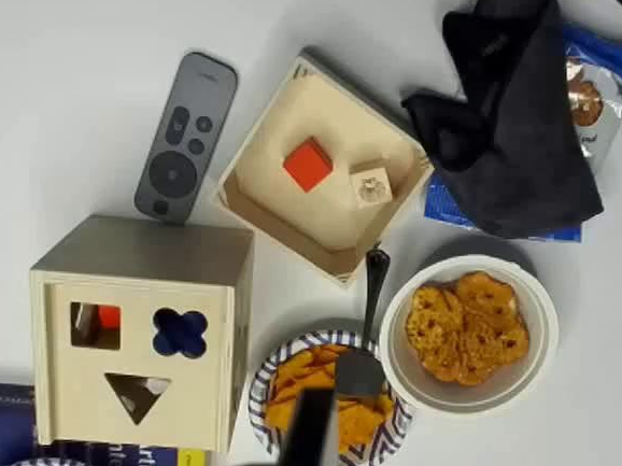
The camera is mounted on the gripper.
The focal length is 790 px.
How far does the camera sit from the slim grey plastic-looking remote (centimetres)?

about 64.4 cm

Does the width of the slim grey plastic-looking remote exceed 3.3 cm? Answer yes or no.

yes

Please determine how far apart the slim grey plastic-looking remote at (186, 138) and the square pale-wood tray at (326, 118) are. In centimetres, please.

about 11.5 cm

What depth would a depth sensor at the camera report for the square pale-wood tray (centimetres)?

about 64.9 cm

